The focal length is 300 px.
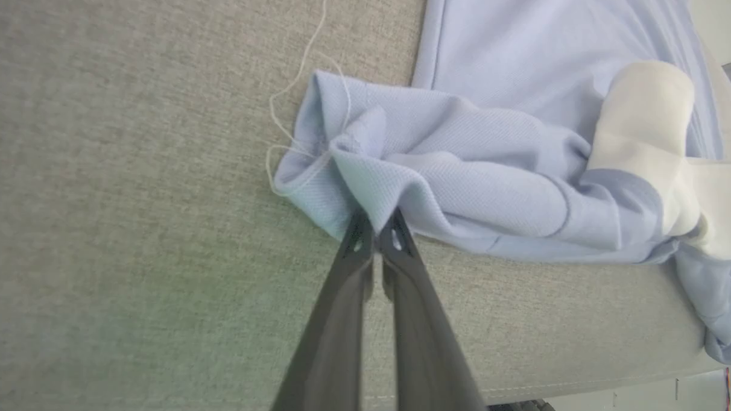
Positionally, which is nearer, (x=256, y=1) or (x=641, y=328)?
(x=256, y=1)

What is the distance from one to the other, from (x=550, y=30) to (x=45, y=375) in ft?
0.953

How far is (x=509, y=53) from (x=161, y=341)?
211 millimetres

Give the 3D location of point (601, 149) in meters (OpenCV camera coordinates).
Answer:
(0.138, -0.033, 0.169)

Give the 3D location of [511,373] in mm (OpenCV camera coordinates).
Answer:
(88, 101, 180)

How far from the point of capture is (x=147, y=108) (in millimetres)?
93

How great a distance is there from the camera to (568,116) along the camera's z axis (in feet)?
0.595

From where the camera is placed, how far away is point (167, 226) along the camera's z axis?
0.321 ft

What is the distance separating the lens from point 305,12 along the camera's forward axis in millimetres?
113

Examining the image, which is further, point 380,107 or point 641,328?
point 641,328

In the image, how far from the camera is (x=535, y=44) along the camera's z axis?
0.175 metres

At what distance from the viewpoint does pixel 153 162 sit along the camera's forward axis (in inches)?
3.74

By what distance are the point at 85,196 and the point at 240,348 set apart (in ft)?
0.236

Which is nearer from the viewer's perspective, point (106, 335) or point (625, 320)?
point (106, 335)

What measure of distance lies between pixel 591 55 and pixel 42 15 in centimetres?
28.7

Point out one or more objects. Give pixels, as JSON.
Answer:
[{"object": "loose white thread", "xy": [273, 107]}, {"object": "bunched sleeve", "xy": [368, 161]}]

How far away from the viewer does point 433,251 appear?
14.7cm

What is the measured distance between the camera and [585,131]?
0.184 metres
